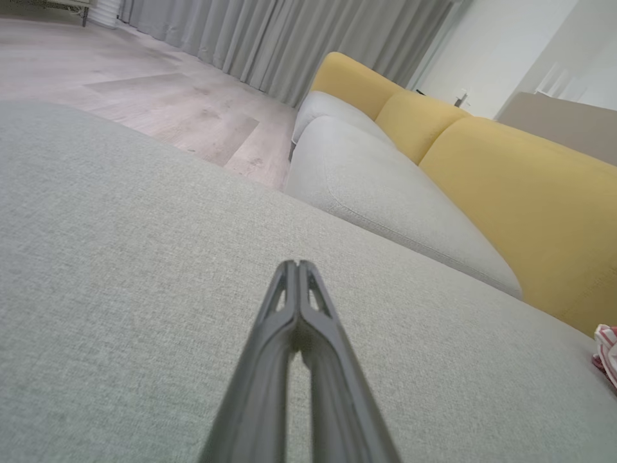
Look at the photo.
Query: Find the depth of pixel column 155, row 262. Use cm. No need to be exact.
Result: It's 20 cm away.
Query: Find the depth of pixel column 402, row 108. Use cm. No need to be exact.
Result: It's 222 cm away.
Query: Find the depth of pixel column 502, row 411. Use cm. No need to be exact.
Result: It's 24 cm away.
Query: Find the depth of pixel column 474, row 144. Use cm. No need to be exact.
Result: It's 130 cm away.
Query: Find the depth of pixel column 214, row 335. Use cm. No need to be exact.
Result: It's 18 cm away.
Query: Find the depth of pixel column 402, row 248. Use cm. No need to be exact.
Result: It's 46 cm away.
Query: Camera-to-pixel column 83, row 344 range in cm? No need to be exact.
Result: The depth is 14 cm.
